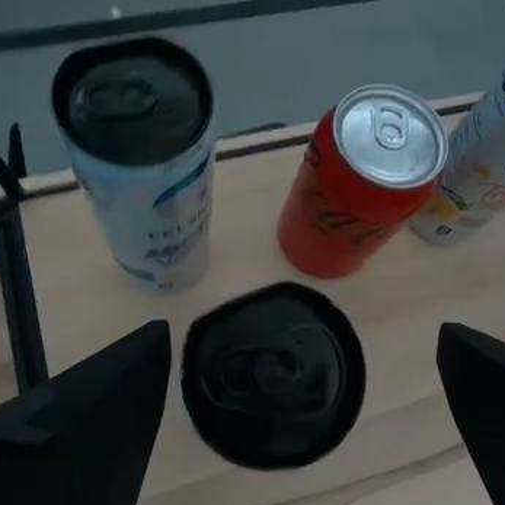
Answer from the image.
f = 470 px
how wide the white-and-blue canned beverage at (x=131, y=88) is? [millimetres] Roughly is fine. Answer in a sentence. It's about 48 millimeters across.
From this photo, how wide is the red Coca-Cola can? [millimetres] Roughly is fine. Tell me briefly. Just about 59 millimeters.
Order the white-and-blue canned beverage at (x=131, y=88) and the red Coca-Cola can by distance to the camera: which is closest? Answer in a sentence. The white-and-blue canned beverage is in front.
